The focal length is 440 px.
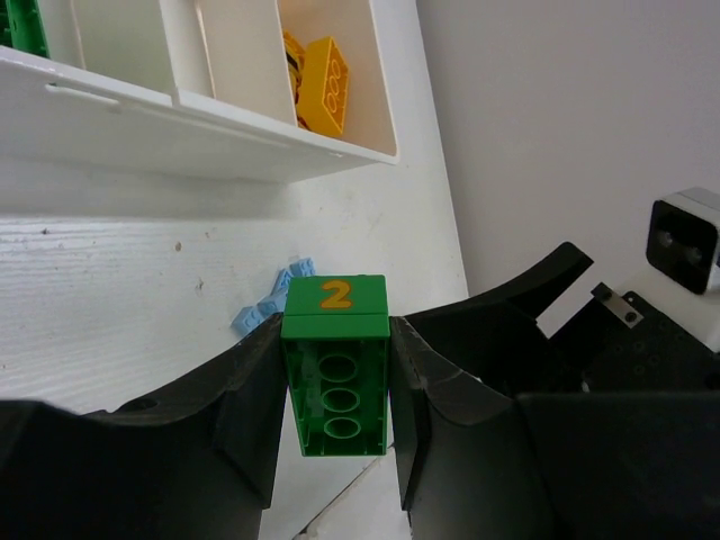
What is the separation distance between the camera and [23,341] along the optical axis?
0.601 feet

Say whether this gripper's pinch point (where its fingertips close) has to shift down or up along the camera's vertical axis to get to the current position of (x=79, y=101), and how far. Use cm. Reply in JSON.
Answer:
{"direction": "up", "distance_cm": 7.3}

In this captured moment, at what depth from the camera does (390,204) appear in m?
0.527

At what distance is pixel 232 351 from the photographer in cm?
10.8

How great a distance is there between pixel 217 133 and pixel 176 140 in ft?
0.065

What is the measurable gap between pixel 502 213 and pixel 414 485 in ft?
2.370

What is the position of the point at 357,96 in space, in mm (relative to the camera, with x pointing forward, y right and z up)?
(330, -4, 136)

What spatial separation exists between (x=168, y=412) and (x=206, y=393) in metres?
0.013

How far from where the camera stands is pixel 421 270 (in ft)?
1.912

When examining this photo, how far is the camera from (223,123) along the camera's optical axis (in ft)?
0.592

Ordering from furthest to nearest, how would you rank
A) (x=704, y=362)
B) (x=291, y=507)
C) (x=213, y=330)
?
1. (x=291, y=507)
2. (x=213, y=330)
3. (x=704, y=362)

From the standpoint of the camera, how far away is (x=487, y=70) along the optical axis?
0.751m

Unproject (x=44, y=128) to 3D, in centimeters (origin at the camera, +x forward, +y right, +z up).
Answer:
(16.3, -11.9, 5.5)

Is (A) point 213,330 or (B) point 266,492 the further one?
(A) point 213,330

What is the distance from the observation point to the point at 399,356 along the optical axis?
0.358 feet

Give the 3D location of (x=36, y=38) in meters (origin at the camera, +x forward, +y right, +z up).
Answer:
(0.193, -0.144, 0.105)

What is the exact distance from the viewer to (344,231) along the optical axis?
42.5 centimetres

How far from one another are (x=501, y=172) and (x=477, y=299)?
56.4 cm

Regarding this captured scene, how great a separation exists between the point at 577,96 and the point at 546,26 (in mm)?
128

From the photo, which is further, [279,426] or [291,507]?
[291,507]

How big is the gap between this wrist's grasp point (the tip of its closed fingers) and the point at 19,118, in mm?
133

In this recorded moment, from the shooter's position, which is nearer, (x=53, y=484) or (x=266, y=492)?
(x=53, y=484)

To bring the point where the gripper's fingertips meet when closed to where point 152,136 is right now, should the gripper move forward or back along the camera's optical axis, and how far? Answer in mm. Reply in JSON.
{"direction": "forward", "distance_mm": 37}

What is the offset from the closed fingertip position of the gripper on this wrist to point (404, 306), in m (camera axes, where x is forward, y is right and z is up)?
(0.368, 0.056, -0.019)

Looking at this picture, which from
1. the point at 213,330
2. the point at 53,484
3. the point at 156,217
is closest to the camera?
the point at 53,484

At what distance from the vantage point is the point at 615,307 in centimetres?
23.2

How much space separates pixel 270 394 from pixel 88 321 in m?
0.147
